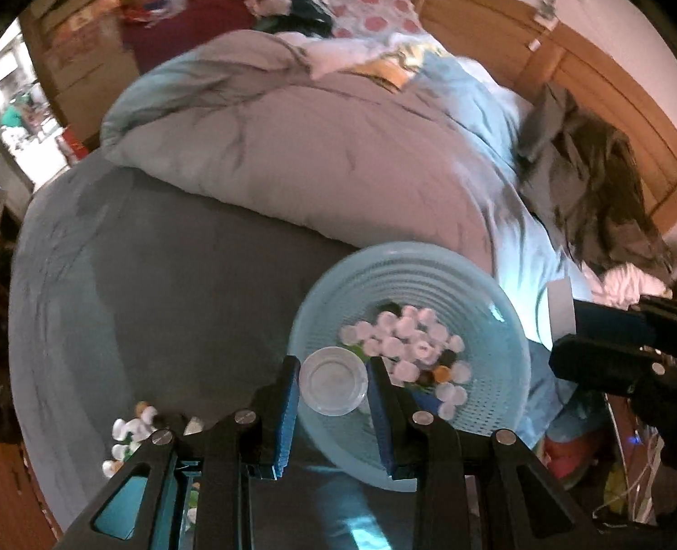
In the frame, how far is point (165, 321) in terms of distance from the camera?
444mm

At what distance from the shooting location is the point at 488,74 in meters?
0.64

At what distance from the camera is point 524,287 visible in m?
0.43

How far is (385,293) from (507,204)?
33.6cm

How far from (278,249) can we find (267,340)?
0.18m

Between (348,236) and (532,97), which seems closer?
(348,236)

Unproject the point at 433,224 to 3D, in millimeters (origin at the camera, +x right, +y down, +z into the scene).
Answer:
(169, -91, 472)

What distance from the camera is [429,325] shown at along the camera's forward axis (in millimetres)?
463

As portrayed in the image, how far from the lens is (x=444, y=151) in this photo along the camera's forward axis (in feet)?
1.91

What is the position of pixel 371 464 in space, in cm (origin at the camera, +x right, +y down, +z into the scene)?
(4.3, 23.6, 28.9)

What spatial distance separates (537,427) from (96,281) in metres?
1.01

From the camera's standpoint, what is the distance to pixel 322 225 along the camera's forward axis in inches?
20.24

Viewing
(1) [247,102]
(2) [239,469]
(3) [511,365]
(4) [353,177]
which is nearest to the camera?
(2) [239,469]

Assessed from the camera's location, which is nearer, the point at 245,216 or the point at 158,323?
the point at 158,323

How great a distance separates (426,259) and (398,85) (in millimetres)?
569

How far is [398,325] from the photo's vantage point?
0.46 meters

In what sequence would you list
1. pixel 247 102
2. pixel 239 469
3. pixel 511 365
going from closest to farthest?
pixel 239 469, pixel 511 365, pixel 247 102

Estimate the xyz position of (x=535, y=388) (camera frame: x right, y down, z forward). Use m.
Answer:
(0.407, 0.226, 0.430)

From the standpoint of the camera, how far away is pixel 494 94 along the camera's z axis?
0.59 meters

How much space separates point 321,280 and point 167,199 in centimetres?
47.3

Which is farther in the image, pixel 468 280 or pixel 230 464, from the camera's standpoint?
pixel 468 280

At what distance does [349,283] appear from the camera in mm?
414

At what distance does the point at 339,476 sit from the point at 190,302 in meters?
0.40
